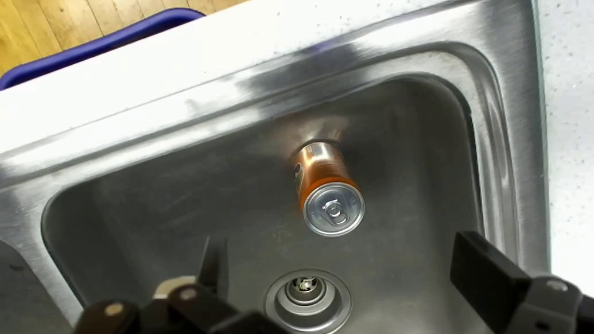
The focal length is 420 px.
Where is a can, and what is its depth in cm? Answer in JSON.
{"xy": [329, 195], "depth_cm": 36.0}
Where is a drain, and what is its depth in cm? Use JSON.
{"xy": [306, 299], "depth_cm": 58.5}
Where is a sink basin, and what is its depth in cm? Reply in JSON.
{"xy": [94, 207], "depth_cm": 43.5}
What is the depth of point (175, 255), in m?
0.505
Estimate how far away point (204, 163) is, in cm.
45.4
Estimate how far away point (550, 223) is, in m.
0.349
